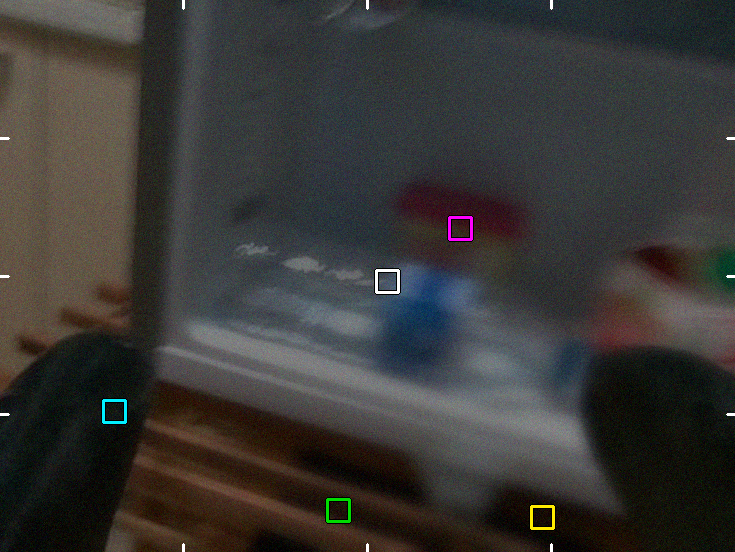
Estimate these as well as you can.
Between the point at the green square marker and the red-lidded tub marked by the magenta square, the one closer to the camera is the point at the green square marker.
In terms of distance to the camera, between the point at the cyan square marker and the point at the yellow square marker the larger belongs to the point at the yellow square marker.
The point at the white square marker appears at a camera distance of 36.9 centimetres.
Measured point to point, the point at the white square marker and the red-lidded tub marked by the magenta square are 8.7 centimetres apart.
